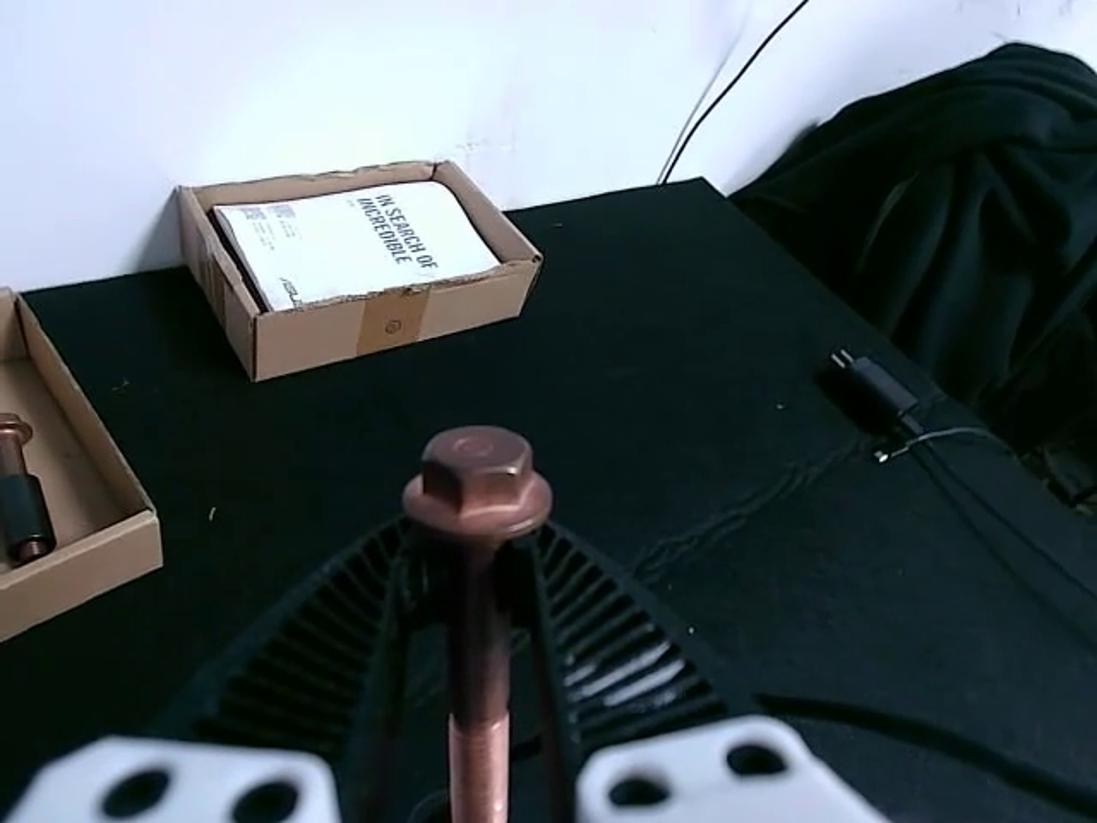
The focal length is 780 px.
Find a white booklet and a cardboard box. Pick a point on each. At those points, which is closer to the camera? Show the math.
White booklet: pixel (395, 235), depth ≈ 43.6 cm
Cardboard box: pixel (302, 338), depth ≈ 38.7 cm
Compare the depths: 38.7 < 43.6
Closer: cardboard box
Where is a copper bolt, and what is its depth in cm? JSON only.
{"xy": [477, 496], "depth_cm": 11.1}
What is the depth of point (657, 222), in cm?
59.3
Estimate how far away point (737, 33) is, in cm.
54.8
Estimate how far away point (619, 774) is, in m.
0.076
